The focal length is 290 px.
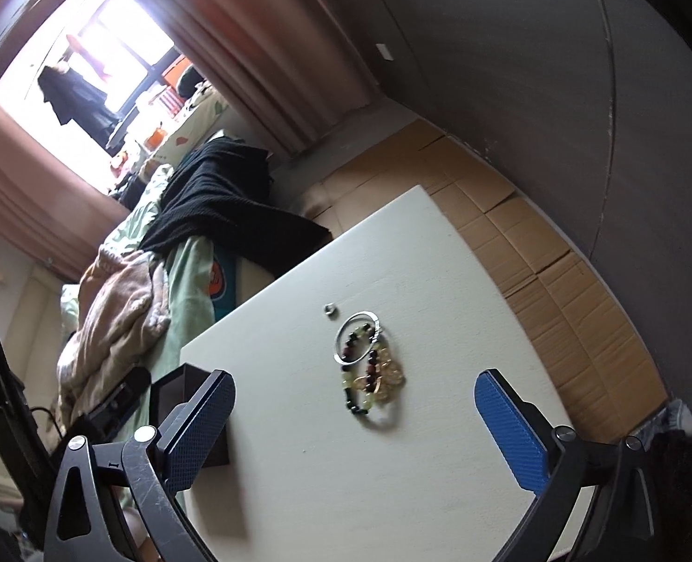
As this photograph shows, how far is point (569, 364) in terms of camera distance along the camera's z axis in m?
0.448

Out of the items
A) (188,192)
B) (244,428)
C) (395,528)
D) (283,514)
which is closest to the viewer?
(395,528)

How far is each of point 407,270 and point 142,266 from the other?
2.113 feet

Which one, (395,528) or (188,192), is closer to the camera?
(395,528)

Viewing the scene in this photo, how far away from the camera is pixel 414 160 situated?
1013mm

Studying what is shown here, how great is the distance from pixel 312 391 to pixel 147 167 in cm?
179.9

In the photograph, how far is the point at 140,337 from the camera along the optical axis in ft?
1.534

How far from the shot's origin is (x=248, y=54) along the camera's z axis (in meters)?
1.001

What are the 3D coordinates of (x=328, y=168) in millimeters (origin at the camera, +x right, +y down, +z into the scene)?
(-86, -541, 1307)

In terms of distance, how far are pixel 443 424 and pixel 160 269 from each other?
0.700m

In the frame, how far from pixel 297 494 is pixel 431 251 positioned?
0.829ft

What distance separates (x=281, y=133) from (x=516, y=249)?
4.143 feet

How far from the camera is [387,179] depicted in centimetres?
103.6

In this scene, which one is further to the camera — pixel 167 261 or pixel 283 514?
pixel 167 261

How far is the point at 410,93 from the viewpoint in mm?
1031

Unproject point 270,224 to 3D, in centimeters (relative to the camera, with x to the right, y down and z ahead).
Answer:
(-23.3, -17.8, 86.1)

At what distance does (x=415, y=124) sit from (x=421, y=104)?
0.120 m

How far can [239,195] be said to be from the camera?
94.2 centimetres

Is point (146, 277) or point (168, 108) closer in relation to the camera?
point (146, 277)

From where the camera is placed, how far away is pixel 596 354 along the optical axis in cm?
41.8

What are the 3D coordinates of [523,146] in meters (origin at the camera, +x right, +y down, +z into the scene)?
(0.429, -0.333, 0.547)

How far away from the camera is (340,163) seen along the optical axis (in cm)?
127.7

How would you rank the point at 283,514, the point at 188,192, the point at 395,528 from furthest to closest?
the point at 188,192 > the point at 283,514 > the point at 395,528
